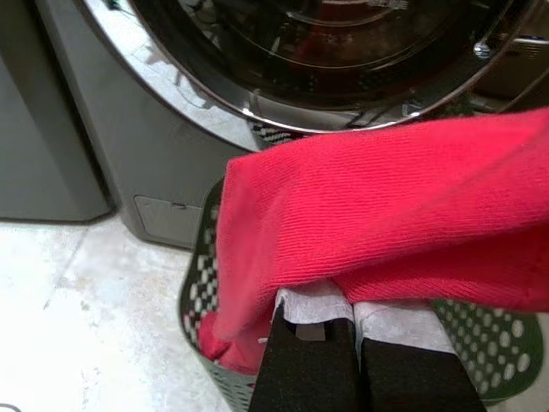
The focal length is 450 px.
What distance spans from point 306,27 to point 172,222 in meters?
0.441

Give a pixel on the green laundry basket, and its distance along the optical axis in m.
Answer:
(203, 279), 0.553 m

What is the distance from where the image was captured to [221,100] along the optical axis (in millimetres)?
546

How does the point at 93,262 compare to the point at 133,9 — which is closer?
the point at 133,9

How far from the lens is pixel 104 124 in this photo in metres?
0.654

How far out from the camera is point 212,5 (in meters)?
0.484

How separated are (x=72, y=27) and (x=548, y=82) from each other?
558mm

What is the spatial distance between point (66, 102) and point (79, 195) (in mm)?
192

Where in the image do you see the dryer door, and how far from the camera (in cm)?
[341, 36], 47.9 cm

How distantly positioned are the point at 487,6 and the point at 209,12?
0.285m

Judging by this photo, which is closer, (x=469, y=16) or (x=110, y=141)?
(x=469, y=16)

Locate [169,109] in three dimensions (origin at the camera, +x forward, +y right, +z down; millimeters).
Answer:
(587, -133, -123)

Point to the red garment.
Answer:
[452,210]

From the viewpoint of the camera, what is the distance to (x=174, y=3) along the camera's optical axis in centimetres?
49.1

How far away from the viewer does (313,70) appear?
1.686ft

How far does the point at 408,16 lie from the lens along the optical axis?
1.490 ft

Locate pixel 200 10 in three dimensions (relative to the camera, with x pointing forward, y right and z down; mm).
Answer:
(491, -79, -209)

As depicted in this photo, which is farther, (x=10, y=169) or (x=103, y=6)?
(x=10, y=169)

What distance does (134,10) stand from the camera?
1.616 ft

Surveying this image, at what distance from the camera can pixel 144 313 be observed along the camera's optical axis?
0.788 m
